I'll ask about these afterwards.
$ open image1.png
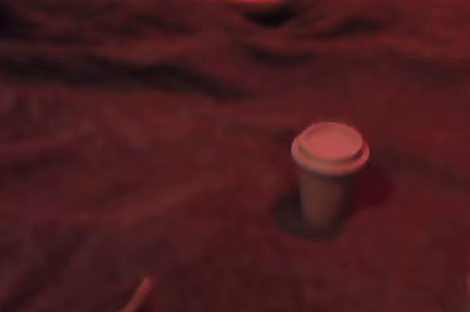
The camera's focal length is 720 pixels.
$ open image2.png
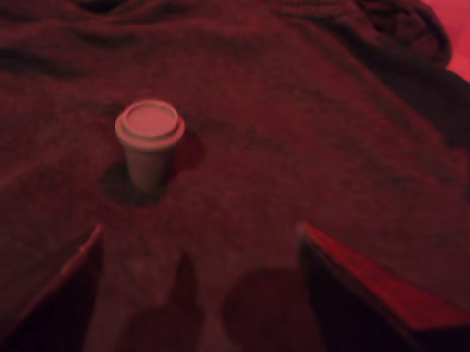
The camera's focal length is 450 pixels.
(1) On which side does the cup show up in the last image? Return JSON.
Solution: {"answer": "left"}
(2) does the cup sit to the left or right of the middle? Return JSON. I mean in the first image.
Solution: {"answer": "right"}
